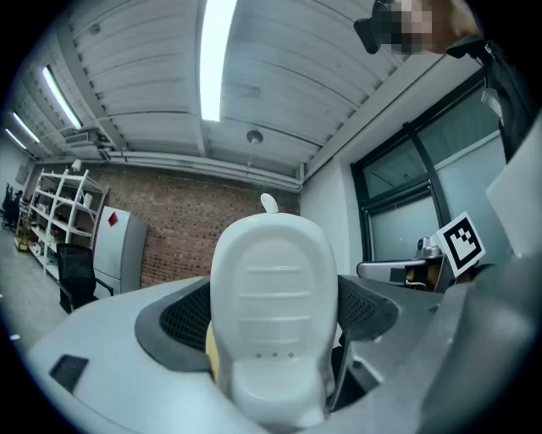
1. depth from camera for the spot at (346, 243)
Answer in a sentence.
The spot at (346, 243) lies at roughly 126 centimetres from the camera.
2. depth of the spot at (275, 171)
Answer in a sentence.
The spot at (275, 171) appears at a camera distance of 233 centimetres.
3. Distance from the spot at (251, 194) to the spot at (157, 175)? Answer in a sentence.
A straight line from the spot at (157, 175) to the spot at (251, 194) would be 175 centimetres long.
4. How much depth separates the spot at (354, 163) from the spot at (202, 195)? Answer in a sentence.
The difference in camera distance, the spot at (202, 195) minus the spot at (354, 163), is 33 centimetres.
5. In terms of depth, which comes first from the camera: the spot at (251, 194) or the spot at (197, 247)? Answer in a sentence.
Of the spot at (251, 194) and the spot at (197, 247), the lower depth value goes to the spot at (197, 247).
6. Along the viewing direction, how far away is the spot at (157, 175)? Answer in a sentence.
Along the camera's viewing axis, the spot at (157, 175) is 173 centimetres out.
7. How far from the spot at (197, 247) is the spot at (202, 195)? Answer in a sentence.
The distance from the spot at (202, 195) to the spot at (197, 247) is 84 centimetres.
